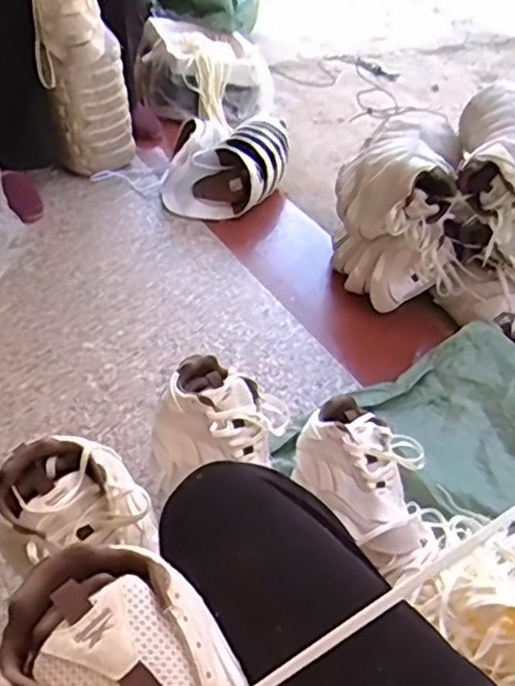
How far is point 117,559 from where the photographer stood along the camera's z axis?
43.1 cm

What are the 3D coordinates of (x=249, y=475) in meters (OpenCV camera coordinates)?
(-0.006, 0.099, 0.492)

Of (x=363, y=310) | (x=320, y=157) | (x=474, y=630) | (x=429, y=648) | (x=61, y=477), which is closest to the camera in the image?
(x=429, y=648)

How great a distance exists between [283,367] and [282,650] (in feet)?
2.549

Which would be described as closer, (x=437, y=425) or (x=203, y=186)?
(x=437, y=425)

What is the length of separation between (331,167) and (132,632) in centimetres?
165.4

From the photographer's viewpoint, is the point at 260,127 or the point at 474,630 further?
the point at 260,127

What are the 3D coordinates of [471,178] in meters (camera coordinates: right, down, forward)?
(0.372, -0.286, 1.120)

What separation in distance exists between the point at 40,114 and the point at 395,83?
1.455 m

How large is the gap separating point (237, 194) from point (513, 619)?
1.068m

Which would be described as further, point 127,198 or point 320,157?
point 320,157

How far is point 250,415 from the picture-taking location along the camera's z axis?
0.841m

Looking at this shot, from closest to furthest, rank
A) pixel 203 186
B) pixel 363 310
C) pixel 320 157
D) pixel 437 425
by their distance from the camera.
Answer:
pixel 437 425
pixel 363 310
pixel 203 186
pixel 320 157

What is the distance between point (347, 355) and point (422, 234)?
0.317 m

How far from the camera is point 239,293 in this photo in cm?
129.9

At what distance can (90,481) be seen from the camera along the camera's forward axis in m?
0.671

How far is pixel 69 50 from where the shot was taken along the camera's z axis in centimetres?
134.4

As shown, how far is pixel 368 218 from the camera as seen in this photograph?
120.1cm

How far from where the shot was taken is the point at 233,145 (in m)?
1.467

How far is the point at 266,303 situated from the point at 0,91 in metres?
0.838

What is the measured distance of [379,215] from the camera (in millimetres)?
1181

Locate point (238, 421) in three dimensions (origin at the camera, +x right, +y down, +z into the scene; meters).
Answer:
(-0.023, 0.098, 0.828)

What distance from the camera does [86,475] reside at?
674 millimetres
